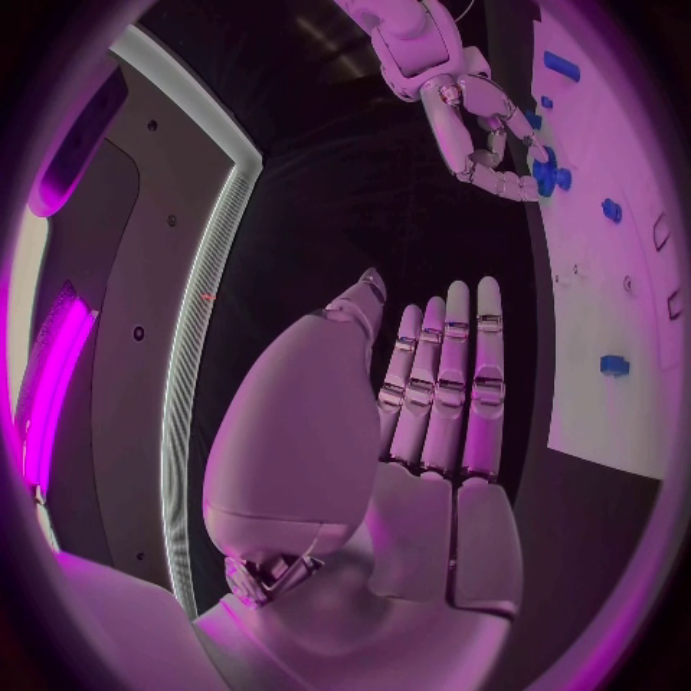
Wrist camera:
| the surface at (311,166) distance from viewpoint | 107.9 centimetres |
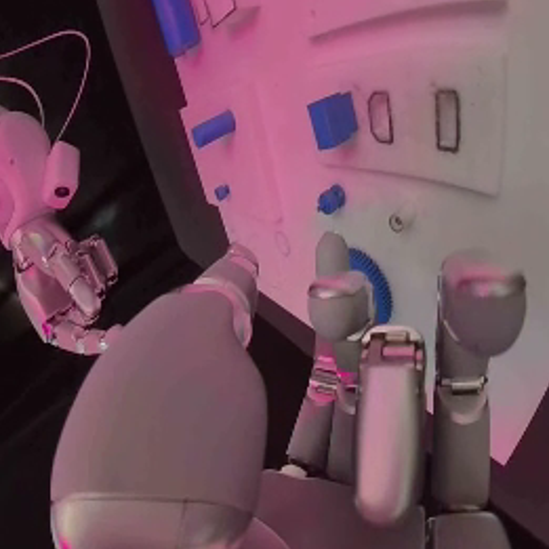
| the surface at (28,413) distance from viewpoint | 96.9 centimetres |
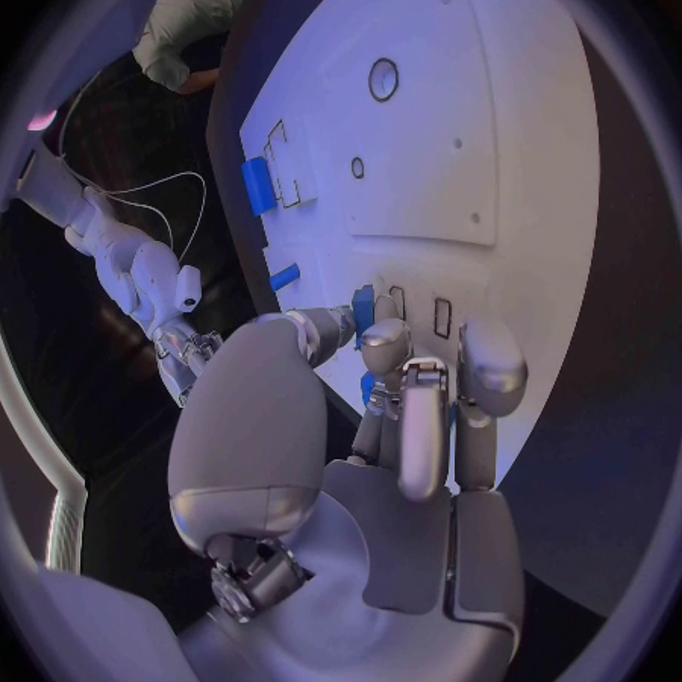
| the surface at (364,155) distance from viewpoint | 11.1 centimetres |
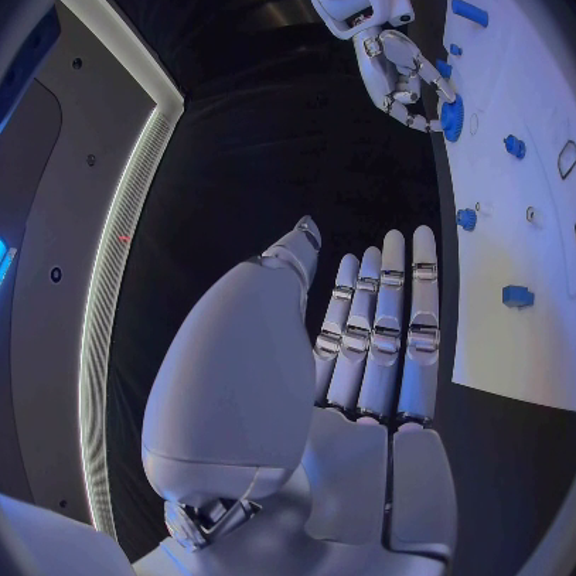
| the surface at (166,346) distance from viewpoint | 77.5 centimetres |
